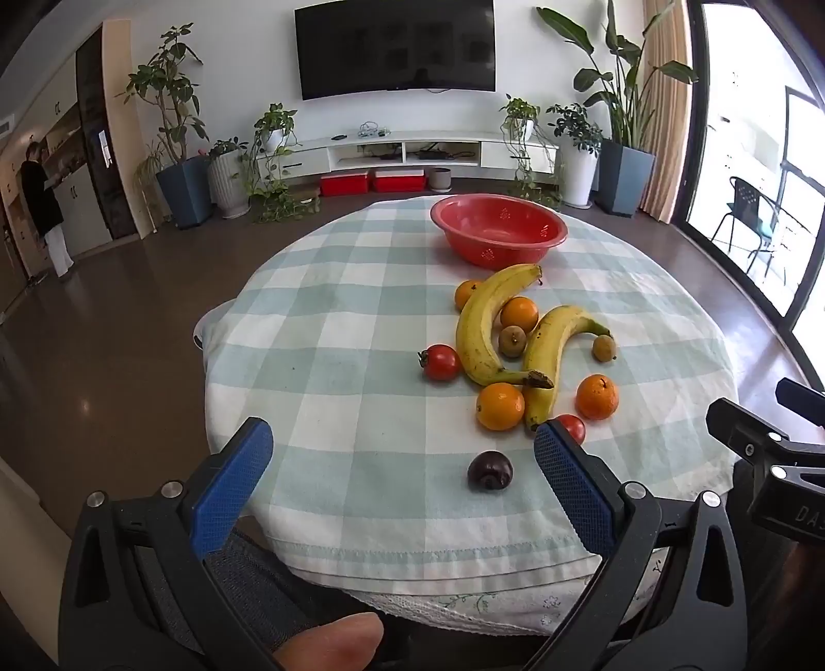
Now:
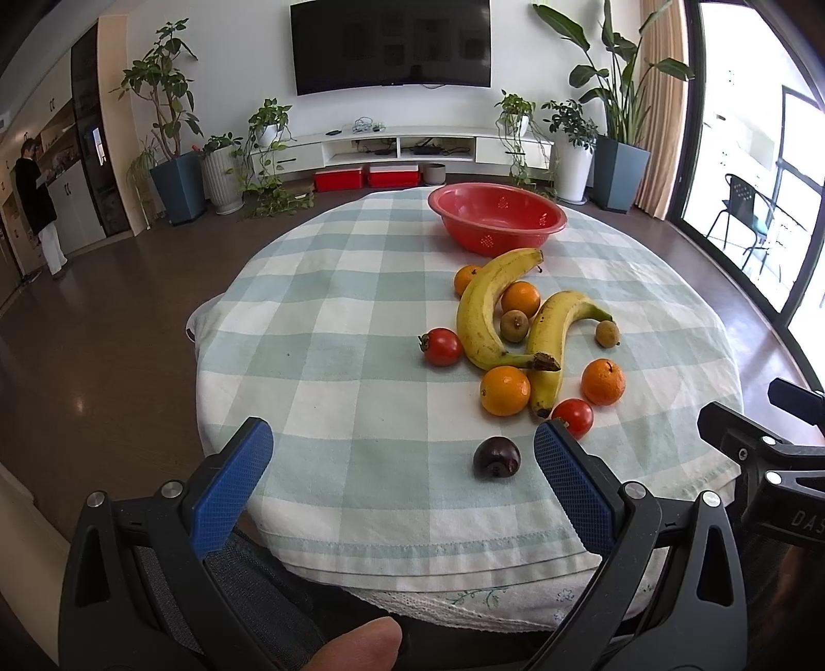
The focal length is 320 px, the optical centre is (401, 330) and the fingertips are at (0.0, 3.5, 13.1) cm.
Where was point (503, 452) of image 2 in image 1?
[495, 466]
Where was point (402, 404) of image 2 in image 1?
[402, 419]
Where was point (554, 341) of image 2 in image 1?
[550, 357]
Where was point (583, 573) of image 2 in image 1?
[570, 582]
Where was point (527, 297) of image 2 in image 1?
[525, 312]
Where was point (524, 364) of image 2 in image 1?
[519, 381]
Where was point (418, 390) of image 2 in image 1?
[417, 405]
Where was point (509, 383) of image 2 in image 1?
[504, 399]
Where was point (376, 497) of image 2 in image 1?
[375, 507]
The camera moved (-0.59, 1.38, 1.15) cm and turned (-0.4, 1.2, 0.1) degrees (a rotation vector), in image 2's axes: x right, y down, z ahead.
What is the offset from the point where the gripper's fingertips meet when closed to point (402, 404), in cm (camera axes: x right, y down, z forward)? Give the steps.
Same point in image 1: (402, 419)
Lens distortion: small
Corrected for the turn = (402, 419) rotated by (0.4, -1.2, -0.1) degrees = (395, 417)
Shift in y = 417 - 404 = 13 px
Pixels from centre = 417 - 330 = 87 px
Depth = (focal length × move down - pixels from centre × move ahead) / shift = (320 × 1.38 - 87 × 1.15) / 13 = (441.6 - 100.05) / 13 = 341.55 / 13 = 26.3 cm
Right of the camera = (x - centre x) × depth / focal length = (402 - 401) × 26.3 / 320 = 0.1 cm
Down from the camera = (y - centre y) × depth / focal length = (404 - 330) × 26.3 / 320 = 6.1 cm
Offset = (right, down, depth) - fingertips = (0.1, 6.1, 26.3) - (0.0, 3.5, 13.1) = (0.1, 2.6, 13.2) cm
Between the fingers? no
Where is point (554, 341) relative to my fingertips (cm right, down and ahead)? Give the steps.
Same point in image 1: (550, 357)
Lens distortion: too large to triangulate
Depth by eye ≈ 27.1 cm
Right of the camera ≈ 14.1 cm
Down from the camera ≈ 1.0 cm
Offset = (right, down, depth) - fingertips = (14.1, 1.0, 27.1) - (0.0, 3.5, 13.1) = (14.1, -2.5, 14.0) cm
Between the fingers? no
